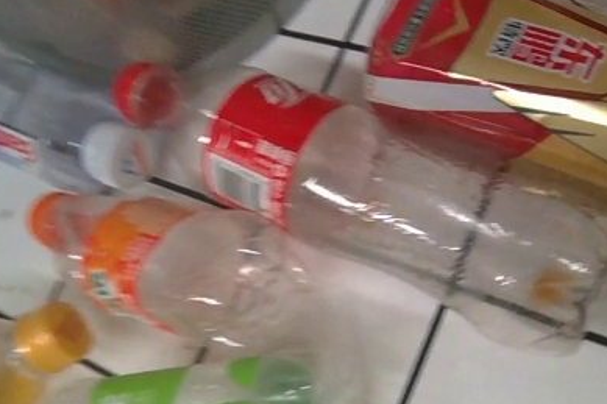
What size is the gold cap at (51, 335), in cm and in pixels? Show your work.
True size ≈ 2.8 cm
Endpoints: (38, 309), (67, 366)
Size in the image = √((67 - 38)² + (366 - 309)²) = 64 px
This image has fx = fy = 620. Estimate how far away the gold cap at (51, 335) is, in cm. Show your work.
Distance = focal length × true size / size in the image = 620 × 2.8 / 64 = 27.1 cm
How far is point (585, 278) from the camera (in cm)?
21.2
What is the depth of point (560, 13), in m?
0.213
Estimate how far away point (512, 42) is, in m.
0.214
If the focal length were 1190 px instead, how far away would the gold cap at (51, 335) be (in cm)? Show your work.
Distance = focal length × true size / size in the image = 1190 × 2.8 / 64 = 52.1 cm
